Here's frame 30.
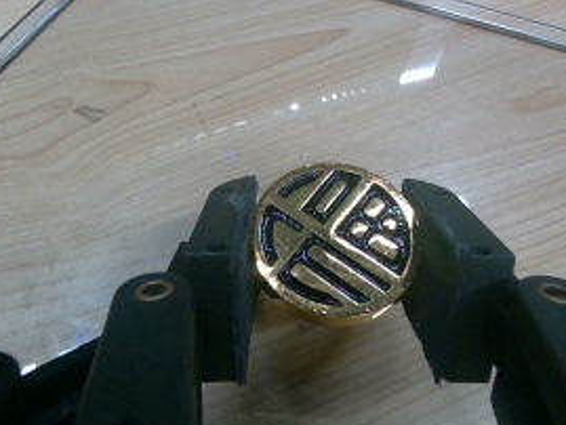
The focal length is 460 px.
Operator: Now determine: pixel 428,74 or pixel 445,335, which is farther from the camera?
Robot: Pixel 428,74.
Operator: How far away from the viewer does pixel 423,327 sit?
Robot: 8.6cm.
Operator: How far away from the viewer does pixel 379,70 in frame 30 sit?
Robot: 15.6cm.
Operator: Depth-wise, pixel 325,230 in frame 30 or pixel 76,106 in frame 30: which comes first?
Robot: Pixel 325,230 in frame 30.
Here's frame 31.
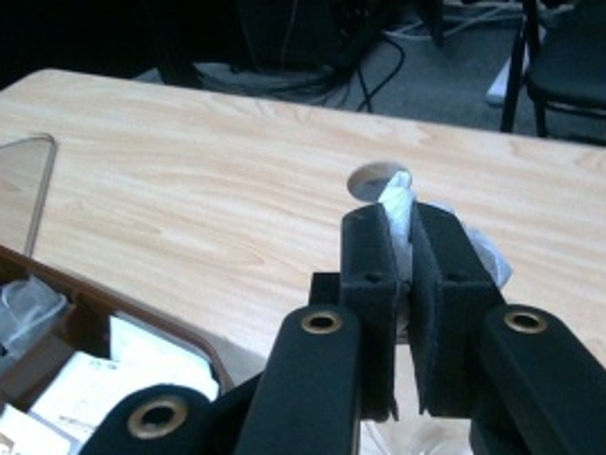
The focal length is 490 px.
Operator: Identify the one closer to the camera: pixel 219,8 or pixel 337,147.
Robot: Pixel 337,147.
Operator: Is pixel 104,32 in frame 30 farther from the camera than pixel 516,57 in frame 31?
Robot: No.
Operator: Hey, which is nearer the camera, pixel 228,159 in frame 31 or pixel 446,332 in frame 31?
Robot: Pixel 446,332 in frame 31.
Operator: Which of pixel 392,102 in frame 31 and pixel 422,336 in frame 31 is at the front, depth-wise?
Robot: Pixel 422,336 in frame 31.
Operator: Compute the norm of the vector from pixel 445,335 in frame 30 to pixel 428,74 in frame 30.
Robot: 10.8cm.
